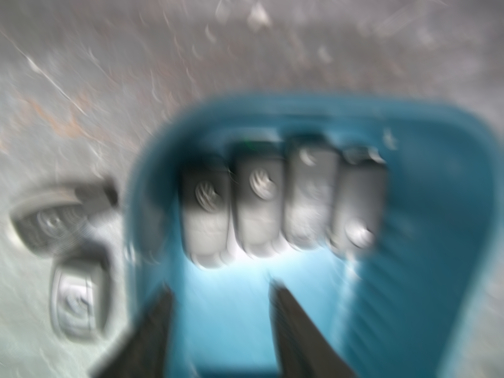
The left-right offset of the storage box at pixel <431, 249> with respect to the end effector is 12 centimeters right.
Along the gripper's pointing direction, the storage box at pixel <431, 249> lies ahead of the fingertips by 3 centimeters.
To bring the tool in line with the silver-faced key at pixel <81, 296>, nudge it left.
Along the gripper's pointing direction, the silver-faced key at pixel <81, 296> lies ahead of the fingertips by 4 centimeters.
